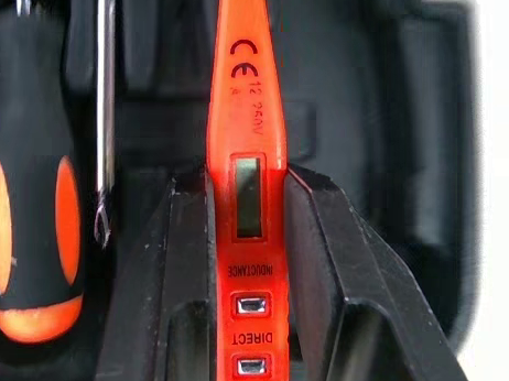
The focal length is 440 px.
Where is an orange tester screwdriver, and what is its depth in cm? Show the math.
Position in the image: (238, 156)
Edge pixels: (206, 155), (286, 154)
Size in pixels = sqrt((286 - 206)**2 + (155 - 154)**2) = 80 px
Actual size ~ 1.7 cm
Distance from the camera = focal length * actual size / size in pixels = 440 * 1.7 / 80 = 9.3 cm
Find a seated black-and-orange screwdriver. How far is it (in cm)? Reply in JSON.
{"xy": [30, 209], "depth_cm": 10.4}
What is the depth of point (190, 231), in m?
0.070
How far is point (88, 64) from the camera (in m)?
0.115
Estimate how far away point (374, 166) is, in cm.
13.2
